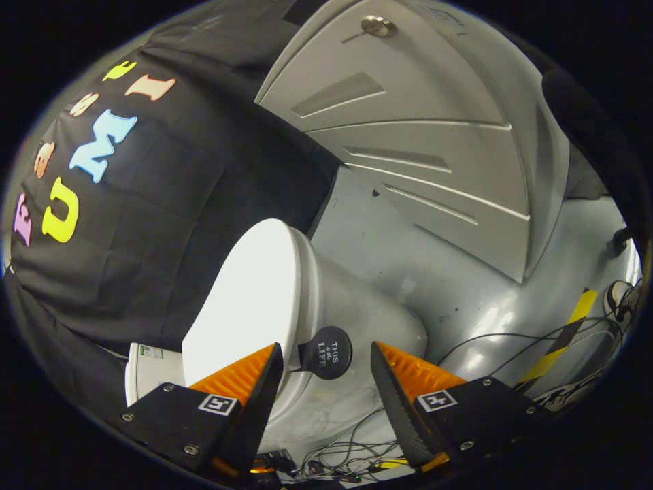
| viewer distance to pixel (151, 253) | 73.5 cm |
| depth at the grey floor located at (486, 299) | 36.7 cm |
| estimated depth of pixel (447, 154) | 16.0 cm |
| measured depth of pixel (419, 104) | 11.7 cm |
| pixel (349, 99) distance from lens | 16.5 cm |
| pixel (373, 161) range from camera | 31.1 cm |
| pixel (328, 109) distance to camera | 21.2 cm |
